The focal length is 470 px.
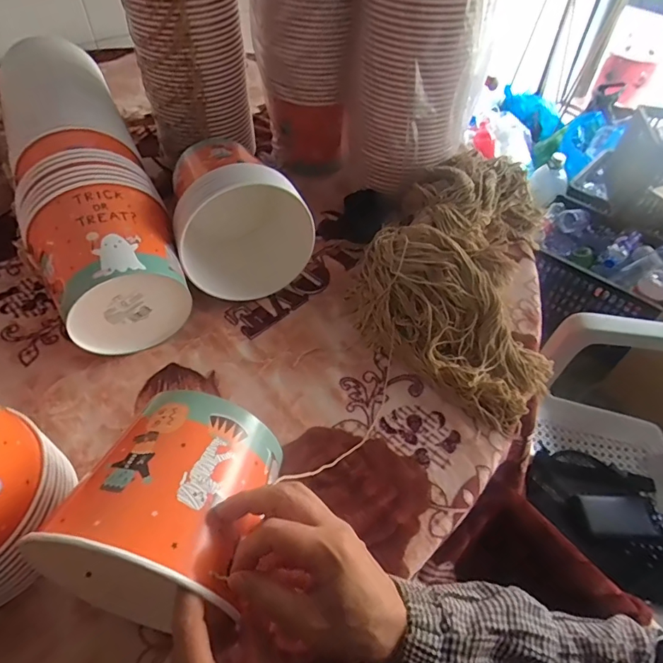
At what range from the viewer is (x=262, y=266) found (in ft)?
2.379

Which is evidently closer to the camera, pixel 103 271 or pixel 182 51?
pixel 103 271

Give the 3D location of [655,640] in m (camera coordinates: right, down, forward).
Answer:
(0.236, 0.224, 0.338)

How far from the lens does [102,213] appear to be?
495 mm

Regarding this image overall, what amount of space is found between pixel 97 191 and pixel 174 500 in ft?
1.203

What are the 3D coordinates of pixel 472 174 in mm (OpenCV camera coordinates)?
(202, -224, 667)

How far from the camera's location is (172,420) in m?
0.355

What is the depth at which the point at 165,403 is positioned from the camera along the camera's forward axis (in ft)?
1.218

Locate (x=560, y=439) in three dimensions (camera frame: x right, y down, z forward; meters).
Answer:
(0.447, 0.211, 0.909)

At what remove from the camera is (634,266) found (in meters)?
1.479

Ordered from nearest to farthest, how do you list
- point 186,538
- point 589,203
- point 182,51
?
1. point 186,538
2. point 182,51
3. point 589,203

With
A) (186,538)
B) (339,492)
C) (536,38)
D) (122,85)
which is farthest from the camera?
(536,38)

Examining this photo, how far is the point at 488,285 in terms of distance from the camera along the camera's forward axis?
55.9 cm

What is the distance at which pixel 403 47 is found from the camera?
1.842 feet

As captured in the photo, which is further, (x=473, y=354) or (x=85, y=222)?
(x=473, y=354)

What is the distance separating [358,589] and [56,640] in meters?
0.265

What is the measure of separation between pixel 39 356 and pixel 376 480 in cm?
42.1

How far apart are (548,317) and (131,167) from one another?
4.732 ft

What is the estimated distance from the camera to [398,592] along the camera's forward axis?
307mm

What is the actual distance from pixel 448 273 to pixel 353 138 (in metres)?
0.296

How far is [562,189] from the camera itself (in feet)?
5.575

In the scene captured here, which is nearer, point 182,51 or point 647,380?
point 182,51

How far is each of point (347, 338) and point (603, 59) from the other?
2461mm
